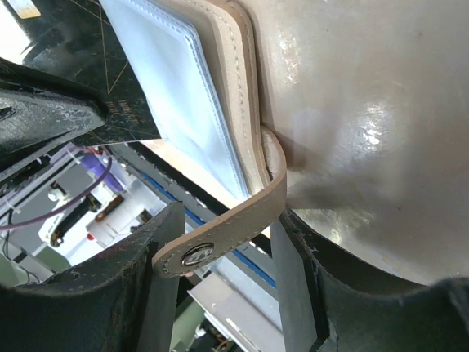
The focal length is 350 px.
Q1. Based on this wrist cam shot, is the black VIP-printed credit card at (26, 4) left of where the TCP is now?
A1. yes

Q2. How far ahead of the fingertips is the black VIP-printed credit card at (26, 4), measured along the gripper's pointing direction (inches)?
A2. 2.3

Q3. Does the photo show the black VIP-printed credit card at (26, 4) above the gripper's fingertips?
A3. yes

